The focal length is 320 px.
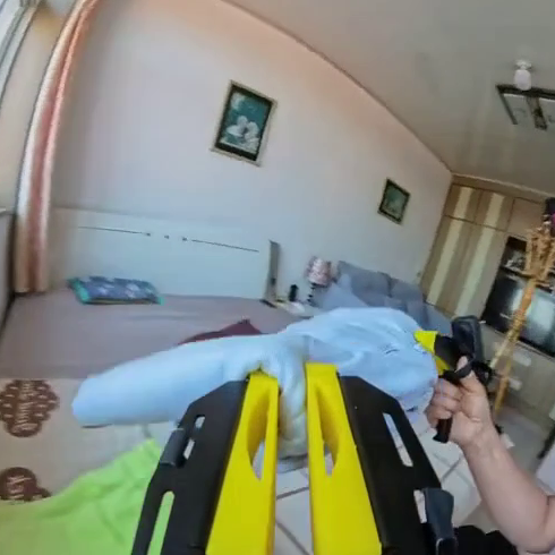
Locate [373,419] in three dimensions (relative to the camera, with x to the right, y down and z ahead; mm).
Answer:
(30, 42, 87)

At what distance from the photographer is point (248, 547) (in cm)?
5.0

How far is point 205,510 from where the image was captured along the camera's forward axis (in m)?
0.058

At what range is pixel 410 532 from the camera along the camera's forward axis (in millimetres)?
51

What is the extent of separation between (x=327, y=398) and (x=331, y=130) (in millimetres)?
2810

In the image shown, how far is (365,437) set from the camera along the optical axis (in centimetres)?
8.1

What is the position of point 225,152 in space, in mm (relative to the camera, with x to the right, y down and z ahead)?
(-334, -844, 2087)

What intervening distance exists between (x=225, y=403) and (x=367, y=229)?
3.173 meters

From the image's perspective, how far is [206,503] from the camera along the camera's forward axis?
0.197 ft

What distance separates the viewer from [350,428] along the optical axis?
85 mm

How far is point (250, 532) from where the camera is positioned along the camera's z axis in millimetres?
53

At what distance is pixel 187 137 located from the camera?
1888 mm

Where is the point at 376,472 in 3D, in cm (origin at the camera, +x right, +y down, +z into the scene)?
(2.6, 4.9, 6.8)

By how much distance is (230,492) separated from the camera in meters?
0.064

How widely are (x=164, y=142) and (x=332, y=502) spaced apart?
81.43 inches
